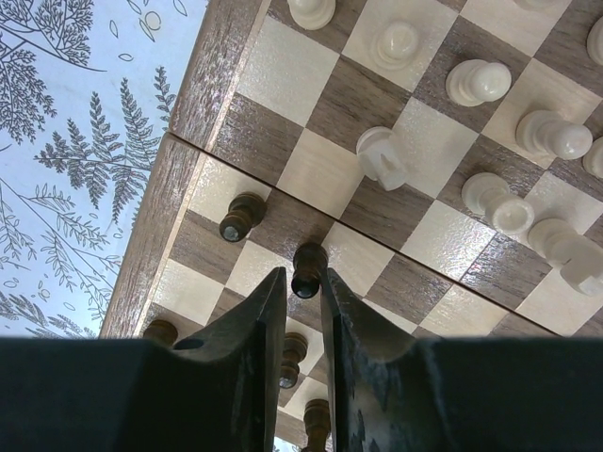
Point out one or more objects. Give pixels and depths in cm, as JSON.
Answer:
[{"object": "dark pawn", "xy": [309, 259], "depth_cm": 15.8}, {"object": "board", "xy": [223, 65], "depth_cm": 14.2}]

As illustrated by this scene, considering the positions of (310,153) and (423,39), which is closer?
(423,39)

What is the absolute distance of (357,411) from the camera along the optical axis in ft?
0.205

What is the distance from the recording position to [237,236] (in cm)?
14.1

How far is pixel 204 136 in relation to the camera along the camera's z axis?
154 millimetres

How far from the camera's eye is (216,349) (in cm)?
7.0

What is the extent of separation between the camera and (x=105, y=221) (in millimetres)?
206

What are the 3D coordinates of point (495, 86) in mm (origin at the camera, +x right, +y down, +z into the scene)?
(57, -43, 110)

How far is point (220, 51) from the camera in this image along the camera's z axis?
140 mm

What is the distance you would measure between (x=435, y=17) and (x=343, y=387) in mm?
125

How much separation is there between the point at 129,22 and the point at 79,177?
0.278ft

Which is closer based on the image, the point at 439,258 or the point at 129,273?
the point at 439,258

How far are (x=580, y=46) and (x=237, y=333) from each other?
0.485 feet

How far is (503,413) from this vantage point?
0.096 ft

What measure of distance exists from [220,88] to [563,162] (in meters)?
0.137

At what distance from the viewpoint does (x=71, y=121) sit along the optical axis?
0.608 feet

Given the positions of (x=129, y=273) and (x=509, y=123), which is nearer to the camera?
(x=509, y=123)

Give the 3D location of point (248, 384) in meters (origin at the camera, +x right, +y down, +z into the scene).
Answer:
(-0.011, 0.030, 0.071)
